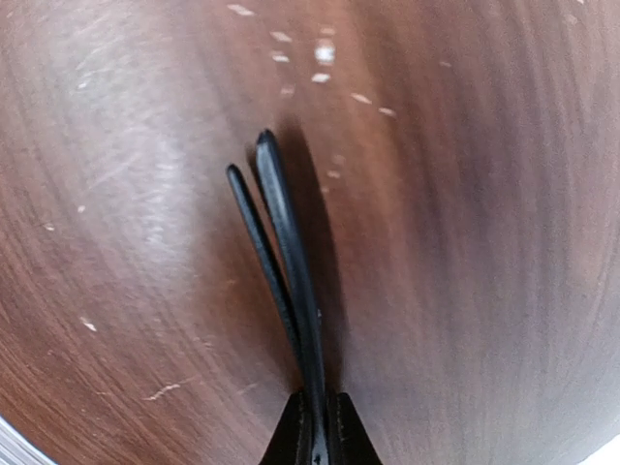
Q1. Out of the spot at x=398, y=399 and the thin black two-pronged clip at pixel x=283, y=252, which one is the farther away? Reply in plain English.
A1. Out of the spot at x=398, y=399 and the thin black two-pronged clip at pixel x=283, y=252, the one further from the camera is the spot at x=398, y=399.

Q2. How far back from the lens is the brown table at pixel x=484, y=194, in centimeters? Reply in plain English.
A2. The range from the camera to the brown table at pixel x=484, y=194 is 7 centimeters.

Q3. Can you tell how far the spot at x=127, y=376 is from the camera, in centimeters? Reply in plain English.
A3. Relative to the camera, the spot at x=127, y=376 sits at a depth of 9 centimeters.

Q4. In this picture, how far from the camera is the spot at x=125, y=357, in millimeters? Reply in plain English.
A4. The distance between the lens and the spot at x=125, y=357 is 82 millimeters.

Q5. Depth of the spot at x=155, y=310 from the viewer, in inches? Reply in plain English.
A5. The camera is separated from the spot at x=155, y=310 by 3 inches.

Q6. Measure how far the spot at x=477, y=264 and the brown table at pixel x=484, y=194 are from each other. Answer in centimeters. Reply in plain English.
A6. The distance from the spot at x=477, y=264 to the brown table at pixel x=484, y=194 is 2 centimeters.

